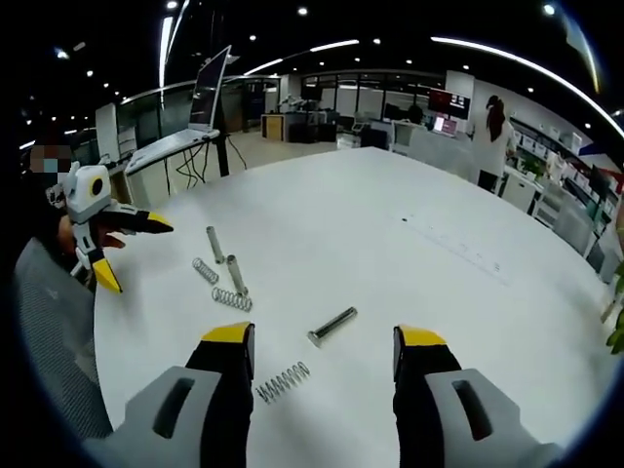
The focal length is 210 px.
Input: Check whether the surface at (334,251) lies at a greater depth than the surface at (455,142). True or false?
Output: false
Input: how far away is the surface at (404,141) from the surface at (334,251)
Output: approximately 2.361 metres
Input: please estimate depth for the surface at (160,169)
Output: approximately 3.069 metres
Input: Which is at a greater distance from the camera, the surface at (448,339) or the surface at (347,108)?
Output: the surface at (347,108)
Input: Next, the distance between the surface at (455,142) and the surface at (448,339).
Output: approximately 1.169 metres
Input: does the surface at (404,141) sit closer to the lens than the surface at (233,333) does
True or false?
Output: false
